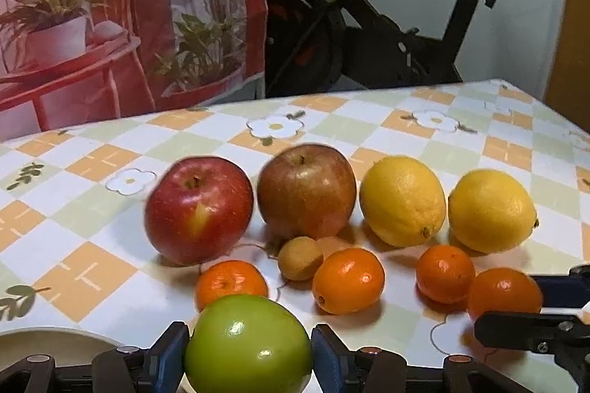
Depth to the red apple at (199,209), please.
a: 22.2 cm
b: 42.7 cm
a

In the real world, how wide is the red apple at (199,209)?
a: 2.8 cm
b: 5.7 cm
b

The small brown fruit at (300,256) or the green apple at (248,353), farther from camera?
a: the small brown fruit
b: the green apple
a

Tell me how far into the scene the exercise bike sits, measured from the camera.
a: 63.8 cm
b: 89.5 cm
c: 125.6 cm
c

